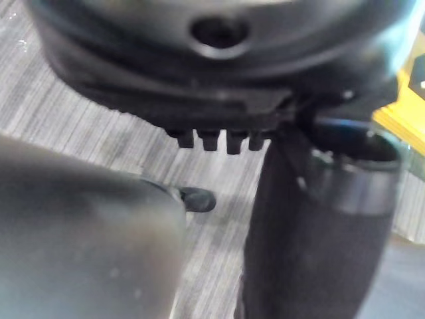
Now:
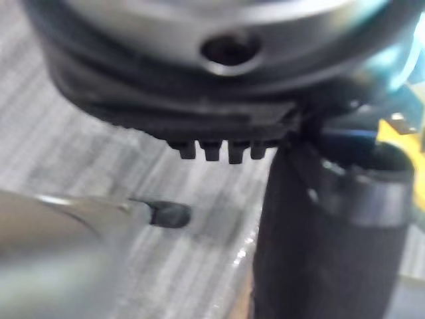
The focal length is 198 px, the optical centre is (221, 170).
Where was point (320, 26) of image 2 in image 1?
moved
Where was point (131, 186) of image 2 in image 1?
[158, 174]
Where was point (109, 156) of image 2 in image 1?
[136, 147]
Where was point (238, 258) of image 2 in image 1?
hidden
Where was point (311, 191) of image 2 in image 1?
on the gripper
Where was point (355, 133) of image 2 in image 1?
moved
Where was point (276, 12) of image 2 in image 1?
out of view
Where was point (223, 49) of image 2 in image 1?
on the gripper
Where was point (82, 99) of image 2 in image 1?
on the gripper
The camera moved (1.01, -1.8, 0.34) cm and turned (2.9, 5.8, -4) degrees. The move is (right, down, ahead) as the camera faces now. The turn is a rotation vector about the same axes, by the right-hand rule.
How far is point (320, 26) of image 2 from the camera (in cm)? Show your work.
In image 1: it moved, so can't triangulate
Estimated depth: about 3.8 cm
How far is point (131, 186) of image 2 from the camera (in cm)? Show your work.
In image 1: (158, 174)
Lens distortion: small
Corrected for the turn = (158, 174) rotated by (-2.9, -5.8, 4) degrees = (134, 179)
Shift in y = 179 - 186 = -7 px, too small to triangulate
Estimated depth: about 54.1 cm
